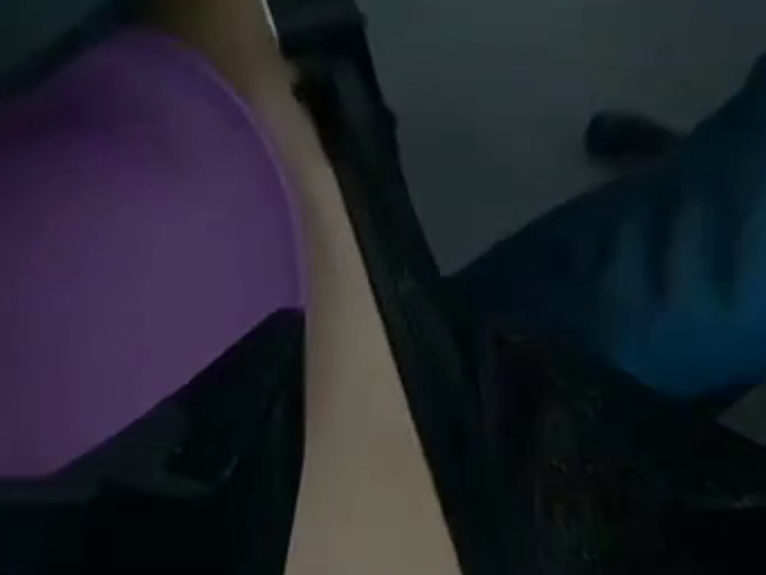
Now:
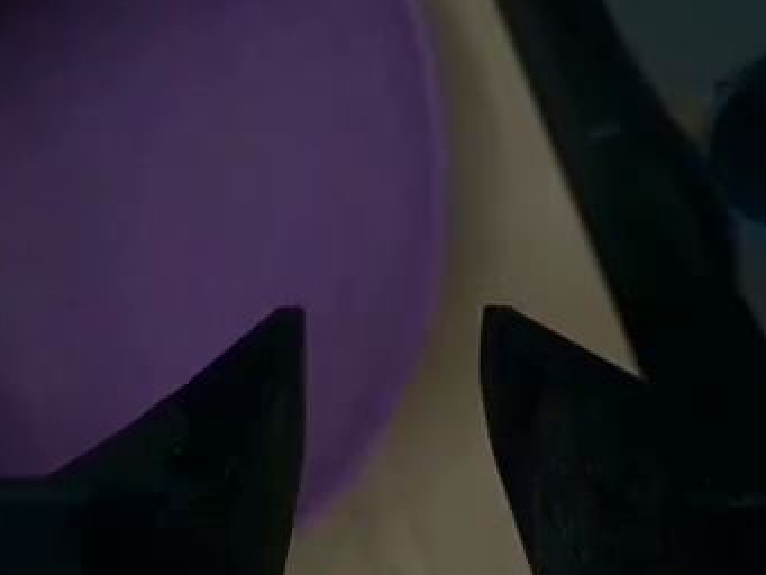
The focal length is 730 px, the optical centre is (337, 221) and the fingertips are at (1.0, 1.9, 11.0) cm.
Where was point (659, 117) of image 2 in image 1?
[439, 281]
